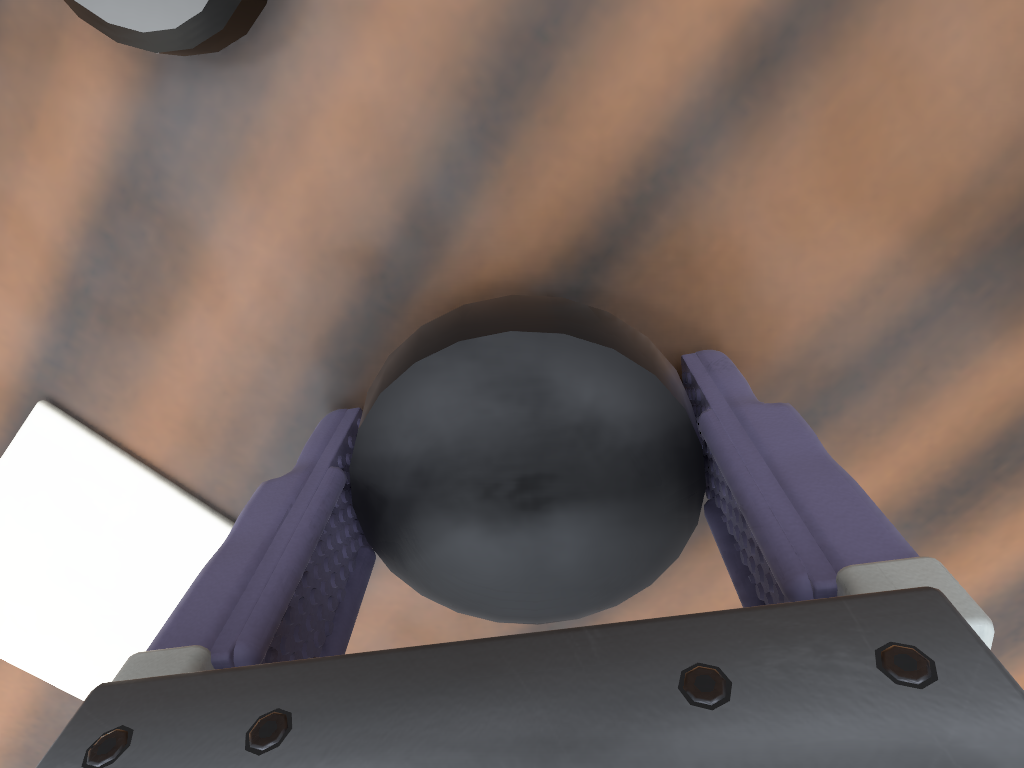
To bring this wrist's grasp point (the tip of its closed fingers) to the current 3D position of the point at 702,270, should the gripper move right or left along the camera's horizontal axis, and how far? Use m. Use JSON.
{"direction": "right", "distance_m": 0.039}

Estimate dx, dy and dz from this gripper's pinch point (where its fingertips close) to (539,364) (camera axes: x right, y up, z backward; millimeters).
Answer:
(1, 15, 42)

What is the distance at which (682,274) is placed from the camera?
13.5cm

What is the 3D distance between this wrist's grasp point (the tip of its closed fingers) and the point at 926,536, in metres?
0.12

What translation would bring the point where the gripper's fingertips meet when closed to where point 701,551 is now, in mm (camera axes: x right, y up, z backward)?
(50, -36, -16)

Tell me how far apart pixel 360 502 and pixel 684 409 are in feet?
0.23

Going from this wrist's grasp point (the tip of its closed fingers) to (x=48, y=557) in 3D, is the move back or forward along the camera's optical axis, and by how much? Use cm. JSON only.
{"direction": "forward", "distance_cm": 1.9}

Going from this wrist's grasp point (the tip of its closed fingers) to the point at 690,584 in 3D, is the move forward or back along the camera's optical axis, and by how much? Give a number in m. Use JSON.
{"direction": "forward", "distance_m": 0.022}

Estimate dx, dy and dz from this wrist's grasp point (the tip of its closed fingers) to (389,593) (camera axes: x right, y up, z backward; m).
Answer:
(-0.040, -0.051, -0.026)

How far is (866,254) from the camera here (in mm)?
132

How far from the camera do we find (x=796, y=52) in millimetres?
115

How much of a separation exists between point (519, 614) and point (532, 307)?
68mm

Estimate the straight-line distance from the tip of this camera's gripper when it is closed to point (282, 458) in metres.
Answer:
0.07

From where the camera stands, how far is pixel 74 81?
12.0 cm

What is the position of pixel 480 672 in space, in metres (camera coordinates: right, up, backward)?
(-0.003, -0.030, -0.062)

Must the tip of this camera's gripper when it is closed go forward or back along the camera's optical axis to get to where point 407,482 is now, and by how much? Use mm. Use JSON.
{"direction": "back", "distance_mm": 34}

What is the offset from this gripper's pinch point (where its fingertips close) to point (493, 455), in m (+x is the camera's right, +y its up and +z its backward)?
(-0.007, -0.002, 0.038)

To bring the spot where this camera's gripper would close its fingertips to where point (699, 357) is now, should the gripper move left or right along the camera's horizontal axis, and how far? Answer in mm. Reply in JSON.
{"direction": "right", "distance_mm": 40}

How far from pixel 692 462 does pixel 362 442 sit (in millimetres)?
67

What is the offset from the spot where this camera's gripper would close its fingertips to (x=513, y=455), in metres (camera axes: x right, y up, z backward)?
(-0.003, -0.002, 0.038)
